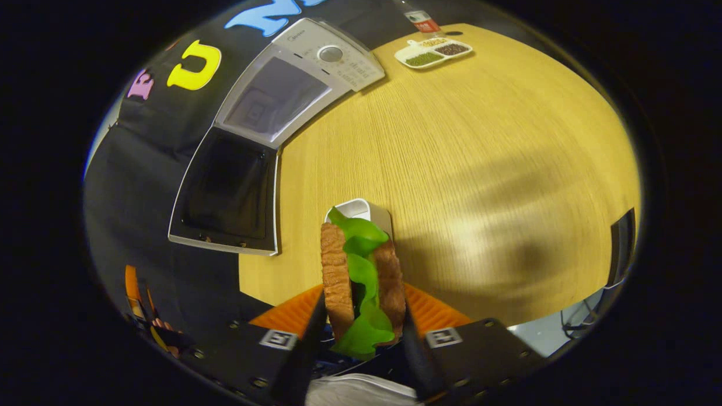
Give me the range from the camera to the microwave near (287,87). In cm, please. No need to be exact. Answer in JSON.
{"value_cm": 31}
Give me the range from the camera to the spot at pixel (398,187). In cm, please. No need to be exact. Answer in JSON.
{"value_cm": 22}
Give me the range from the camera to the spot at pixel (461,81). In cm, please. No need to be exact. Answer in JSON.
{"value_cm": 19}
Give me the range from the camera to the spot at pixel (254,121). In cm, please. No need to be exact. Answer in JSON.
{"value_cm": 38}
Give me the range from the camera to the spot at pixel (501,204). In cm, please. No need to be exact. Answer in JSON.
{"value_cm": 14}
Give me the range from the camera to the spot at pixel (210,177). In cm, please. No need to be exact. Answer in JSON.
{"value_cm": 28}
